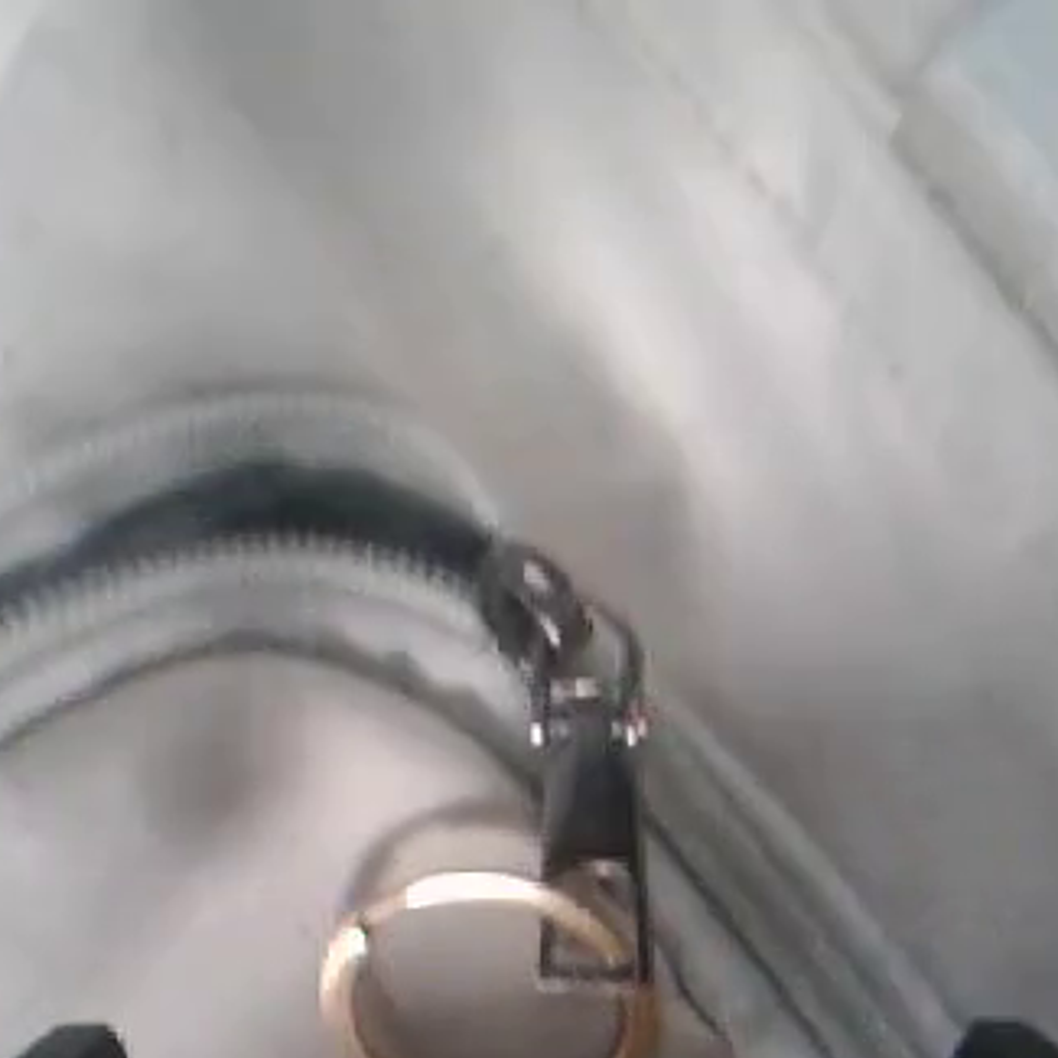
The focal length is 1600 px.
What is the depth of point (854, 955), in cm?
15.0
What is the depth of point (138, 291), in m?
0.159
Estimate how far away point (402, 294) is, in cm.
16.2
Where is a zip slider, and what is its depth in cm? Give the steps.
Pixel: (577, 652)
Opposite edges: (551, 566), (618, 990)
Apparent size = sqrt((618 - 551)**2 + (990 - 566)**2) = 429 px
Real size ~ 4.0 cm
Distance = focal length * real size / apparent size = 1600 * 4.0 / 429 = 14.9 cm
